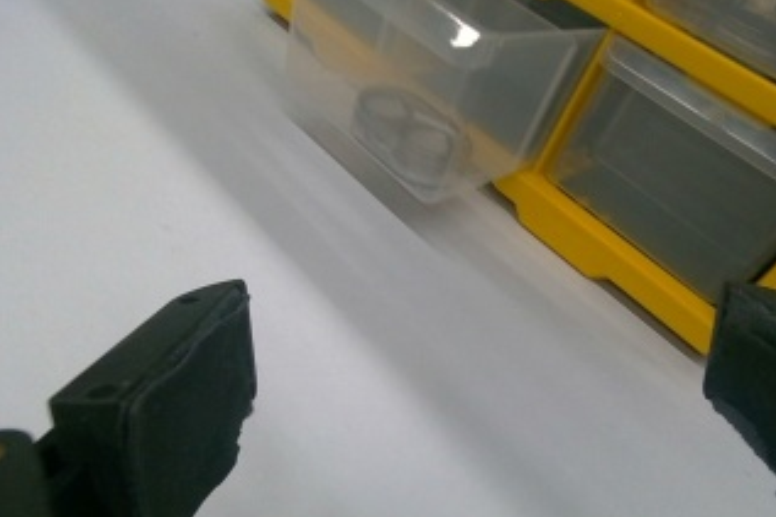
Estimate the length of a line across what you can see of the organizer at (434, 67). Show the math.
True size ~ 13.5 cm
Opposite edges: (292, 23), (547, 129)
Size in pixels = sqrt((547 - 292)**2 + (129 - 23)**2) = 276 px
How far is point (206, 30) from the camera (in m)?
0.340
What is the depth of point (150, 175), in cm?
22.6
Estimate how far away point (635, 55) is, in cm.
23.7
